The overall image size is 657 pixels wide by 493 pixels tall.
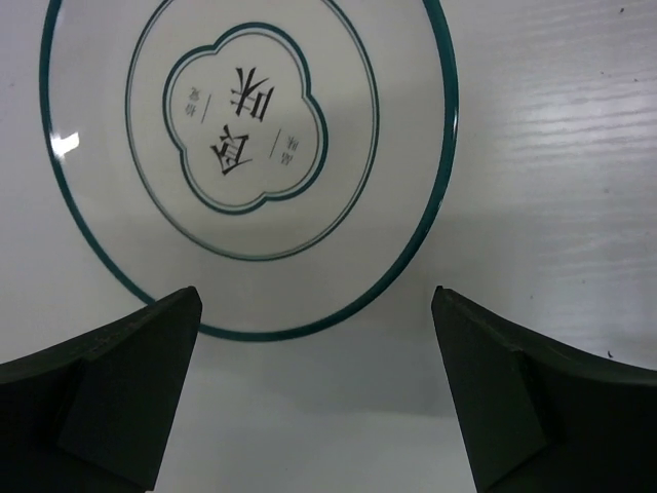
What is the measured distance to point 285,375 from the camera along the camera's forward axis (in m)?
0.20

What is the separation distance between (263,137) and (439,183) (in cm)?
7.4

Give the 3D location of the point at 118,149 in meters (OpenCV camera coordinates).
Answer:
(-0.101, -0.046, 0.189)

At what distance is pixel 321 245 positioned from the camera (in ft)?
0.56

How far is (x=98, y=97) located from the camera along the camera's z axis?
7.28 inches

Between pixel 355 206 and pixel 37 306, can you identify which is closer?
pixel 355 206

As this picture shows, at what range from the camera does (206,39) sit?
163 millimetres

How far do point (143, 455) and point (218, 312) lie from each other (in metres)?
0.09

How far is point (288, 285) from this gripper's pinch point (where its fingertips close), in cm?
3.3

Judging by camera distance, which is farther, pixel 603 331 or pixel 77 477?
pixel 603 331

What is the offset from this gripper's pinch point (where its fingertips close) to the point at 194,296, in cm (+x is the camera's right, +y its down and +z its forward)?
(-4.4, -0.1, -0.3)

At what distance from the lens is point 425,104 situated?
143 mm

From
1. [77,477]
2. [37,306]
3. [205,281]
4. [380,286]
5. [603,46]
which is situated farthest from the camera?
[37,306]

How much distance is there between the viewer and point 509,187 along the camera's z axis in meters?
0.14

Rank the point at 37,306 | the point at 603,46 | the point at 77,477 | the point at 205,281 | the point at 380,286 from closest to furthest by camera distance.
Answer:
the point at 77,477, the point at 603,46, the point at 380,286, the point at 205,281, the point at 37,306

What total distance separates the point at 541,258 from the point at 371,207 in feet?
0.22

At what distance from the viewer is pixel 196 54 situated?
16.6 centimetres

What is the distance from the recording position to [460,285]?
15.9 centimetres

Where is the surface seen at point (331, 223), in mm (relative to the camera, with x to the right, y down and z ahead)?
(-1, -10, 166)

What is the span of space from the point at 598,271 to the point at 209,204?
6.23 inches

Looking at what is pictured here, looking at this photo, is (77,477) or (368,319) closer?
(77,477)

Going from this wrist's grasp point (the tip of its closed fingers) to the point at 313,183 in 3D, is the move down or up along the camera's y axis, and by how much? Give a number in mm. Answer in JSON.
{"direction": "up", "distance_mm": 44}

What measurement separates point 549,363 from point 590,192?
8.8 centimetres

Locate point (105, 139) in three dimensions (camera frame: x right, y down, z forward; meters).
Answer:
(-0.108, -0.051, 0.190)

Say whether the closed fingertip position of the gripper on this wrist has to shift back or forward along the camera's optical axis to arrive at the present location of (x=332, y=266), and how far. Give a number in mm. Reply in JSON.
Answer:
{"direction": "forward", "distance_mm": 22}

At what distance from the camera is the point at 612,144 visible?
13.2 centimetres

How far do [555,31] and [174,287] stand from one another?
19.1 cm
